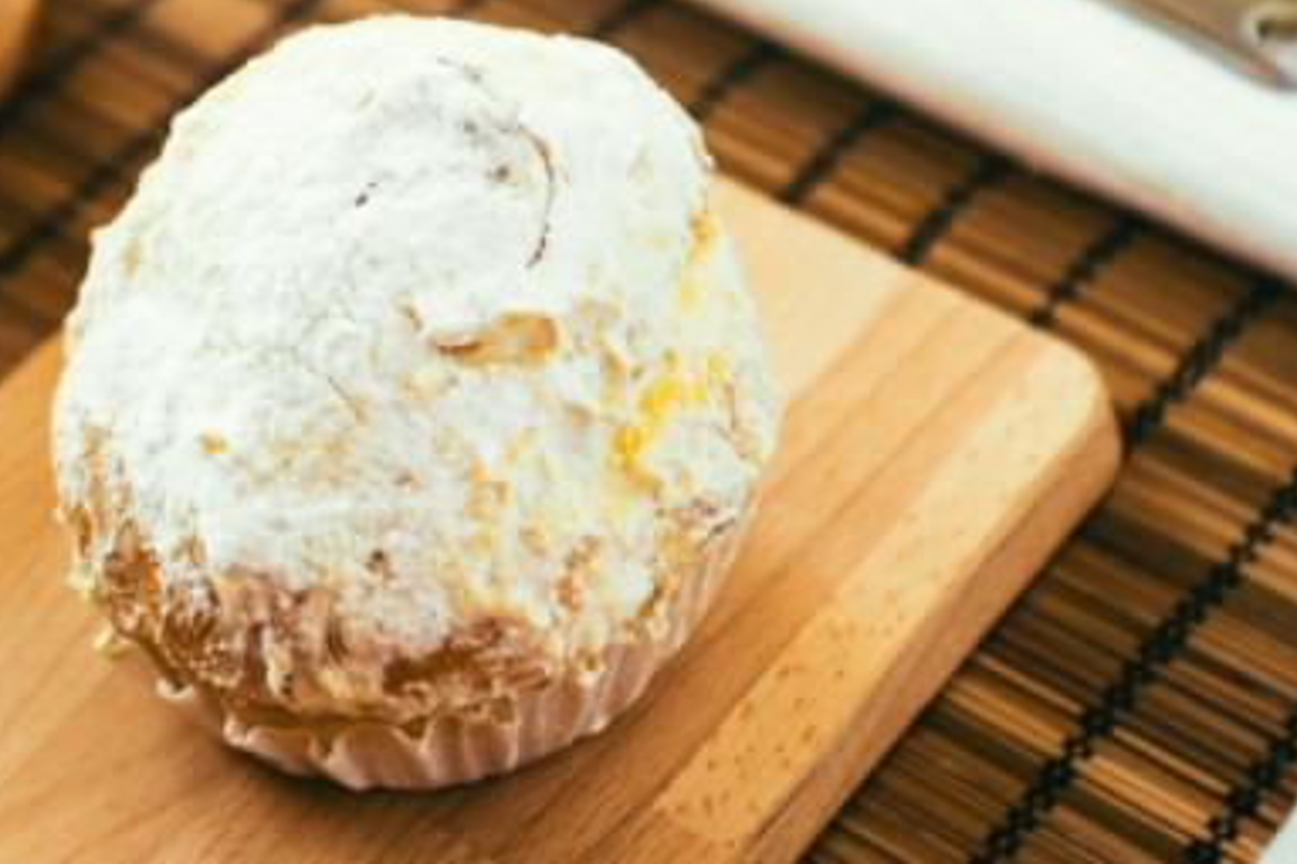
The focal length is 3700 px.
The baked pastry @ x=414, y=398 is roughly 0.09 m across.
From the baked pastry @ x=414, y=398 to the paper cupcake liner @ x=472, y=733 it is 0.05 m.
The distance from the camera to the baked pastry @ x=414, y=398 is 0.47 m.
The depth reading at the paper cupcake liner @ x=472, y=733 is 0.49 m.
